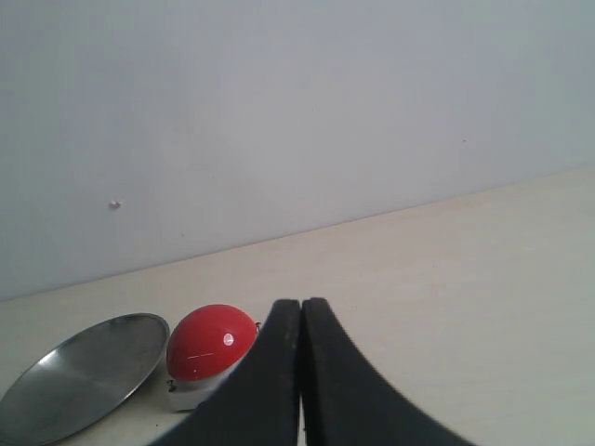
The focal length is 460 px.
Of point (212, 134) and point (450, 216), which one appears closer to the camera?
point (450, 216)

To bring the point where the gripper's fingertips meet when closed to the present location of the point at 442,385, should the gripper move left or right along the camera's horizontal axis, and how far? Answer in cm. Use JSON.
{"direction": "right", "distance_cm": 11.6}

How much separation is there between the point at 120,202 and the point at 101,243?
96mm

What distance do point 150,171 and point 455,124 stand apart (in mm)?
452

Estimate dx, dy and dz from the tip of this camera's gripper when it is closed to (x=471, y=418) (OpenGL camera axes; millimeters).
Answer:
(126, -122, -217)

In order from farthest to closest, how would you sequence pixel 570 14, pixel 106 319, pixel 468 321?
pixel 106 319
pixel 570 14
pixel 468 321

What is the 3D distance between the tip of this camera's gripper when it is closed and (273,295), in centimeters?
46.4

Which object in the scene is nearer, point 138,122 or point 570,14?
point 570,14

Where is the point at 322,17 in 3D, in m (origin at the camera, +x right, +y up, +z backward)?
(0.033, 0.235, -0.578)

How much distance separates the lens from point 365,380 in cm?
7.9

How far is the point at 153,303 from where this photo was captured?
66.2 cm

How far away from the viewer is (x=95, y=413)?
1.597ft

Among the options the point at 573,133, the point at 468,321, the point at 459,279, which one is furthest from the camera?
the point at 573,133

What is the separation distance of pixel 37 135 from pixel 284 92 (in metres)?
0.391

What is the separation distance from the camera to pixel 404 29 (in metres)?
0.572

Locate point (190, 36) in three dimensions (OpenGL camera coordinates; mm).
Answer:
(-140, 222, -611)

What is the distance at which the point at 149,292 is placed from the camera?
0.704m

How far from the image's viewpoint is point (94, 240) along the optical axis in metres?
0.785

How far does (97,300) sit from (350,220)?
423mm

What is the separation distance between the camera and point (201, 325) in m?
0.439

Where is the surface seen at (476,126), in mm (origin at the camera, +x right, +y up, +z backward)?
(240, 103, -614)

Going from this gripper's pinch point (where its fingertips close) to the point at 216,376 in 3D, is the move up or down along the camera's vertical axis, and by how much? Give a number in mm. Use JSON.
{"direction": "down", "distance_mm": 124}

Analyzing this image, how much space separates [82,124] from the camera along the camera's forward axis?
0.692 meters

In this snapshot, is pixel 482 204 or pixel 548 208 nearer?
pixel 548 208

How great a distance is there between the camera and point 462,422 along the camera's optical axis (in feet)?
1.104

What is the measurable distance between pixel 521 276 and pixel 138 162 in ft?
1.790

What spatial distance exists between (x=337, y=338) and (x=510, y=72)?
584mm
